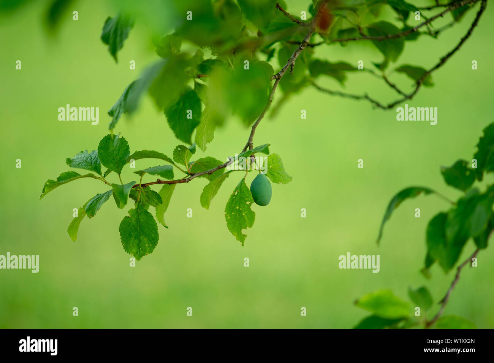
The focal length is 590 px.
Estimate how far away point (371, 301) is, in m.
0.440
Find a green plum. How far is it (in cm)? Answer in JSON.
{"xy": [261, 190], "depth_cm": 54.4}
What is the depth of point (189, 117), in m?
0.413
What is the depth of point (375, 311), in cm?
43.8
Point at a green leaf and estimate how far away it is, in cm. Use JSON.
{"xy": [239, 211], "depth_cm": 52.0}
